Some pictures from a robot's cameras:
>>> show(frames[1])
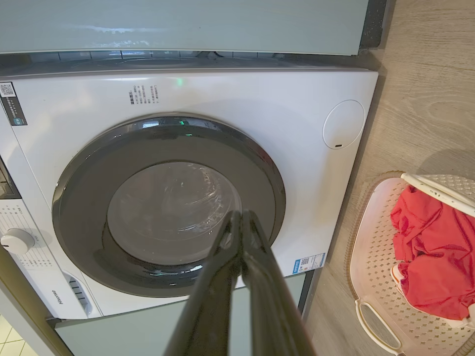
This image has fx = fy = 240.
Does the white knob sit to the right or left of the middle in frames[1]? Left
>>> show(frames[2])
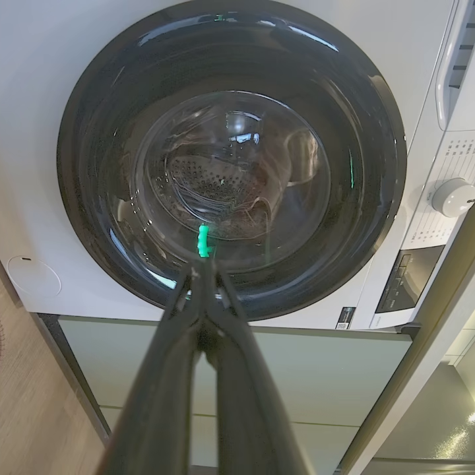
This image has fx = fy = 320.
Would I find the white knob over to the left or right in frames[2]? Right
